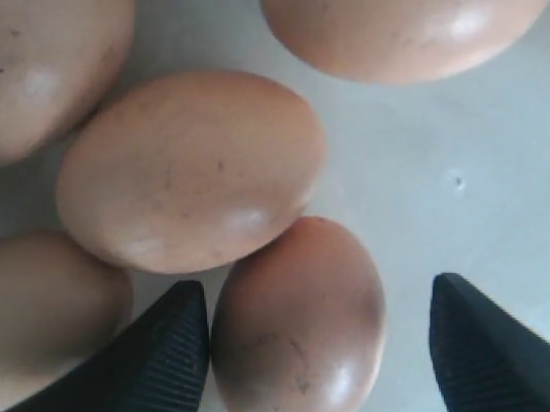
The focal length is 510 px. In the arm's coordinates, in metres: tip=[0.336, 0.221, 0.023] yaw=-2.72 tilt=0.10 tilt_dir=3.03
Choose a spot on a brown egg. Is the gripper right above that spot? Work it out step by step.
Brown egg: at (298, 327)
Where the gripper would land: (318, 316)
Error right in the image ~ -0.006 m
Error up in the image ~ 0.009 m (measured in the arm's xy plane; from this camera angle, the point appears below the landing spot)
Image right, in the arm's axes = (cos(yaw), sin(yaw)) = (cos(-2.72), sin(-2.72)) = (-0.912, -0.409)
Image up, in the arm's axes = (-sin(yaw), cos(yaw)) = (0.409, -0.912)
Move = error right * image right + error up * image up = -0.006 * (-0.912, -0.409) + 0.009 * (0.409, -0.912) = (0.009, -0.006) m
Goal = tip + move = (0.336, 0.221) + (0.009, -0.006) = (0.345, 0.215) m
Length of the move = sqrt(0.009**2 + (-0.006)**2) = 0.011 m
Lined up (within 0.02 m)? 0.011 < 0.02, so yes
